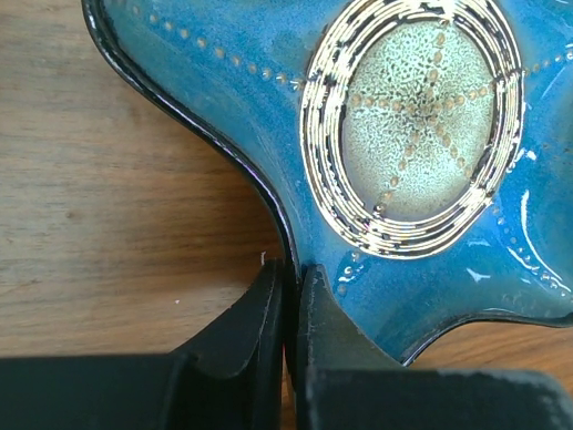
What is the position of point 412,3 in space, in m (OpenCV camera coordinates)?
(0.043, -0.073, 0.143)

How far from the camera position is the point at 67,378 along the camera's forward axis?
3.5 cm

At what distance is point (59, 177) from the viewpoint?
150 mm

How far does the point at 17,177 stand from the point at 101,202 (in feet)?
0.086

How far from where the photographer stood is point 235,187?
0.544 ft

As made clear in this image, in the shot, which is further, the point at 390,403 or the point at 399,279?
the point at 399,279

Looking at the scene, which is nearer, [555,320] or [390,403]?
[390,403]

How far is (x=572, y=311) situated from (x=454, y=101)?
10.4 centimetres

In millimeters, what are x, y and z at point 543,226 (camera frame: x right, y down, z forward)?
(109, 5, 175)

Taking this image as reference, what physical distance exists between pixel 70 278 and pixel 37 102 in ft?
0.203

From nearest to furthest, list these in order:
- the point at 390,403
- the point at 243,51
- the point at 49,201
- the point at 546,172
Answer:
the point at 390,403 → the point at 243,51 → the point at 49,201 → the point at 546,172

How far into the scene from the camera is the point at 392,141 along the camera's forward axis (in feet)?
0.505

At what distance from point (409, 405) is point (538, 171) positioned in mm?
174

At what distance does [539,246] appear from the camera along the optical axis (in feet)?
0.578

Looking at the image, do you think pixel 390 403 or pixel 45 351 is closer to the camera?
pixel 390 403

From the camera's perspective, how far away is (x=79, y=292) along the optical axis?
0.163 metres

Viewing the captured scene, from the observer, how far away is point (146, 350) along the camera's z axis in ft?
0.581

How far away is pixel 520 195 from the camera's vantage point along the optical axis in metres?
0.174

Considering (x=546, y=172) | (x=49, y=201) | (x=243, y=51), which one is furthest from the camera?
(x=546, y=172)

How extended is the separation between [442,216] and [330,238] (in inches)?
2.00

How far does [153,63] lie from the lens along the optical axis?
0.119m

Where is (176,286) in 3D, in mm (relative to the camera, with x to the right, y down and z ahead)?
(-42, 28, 172)
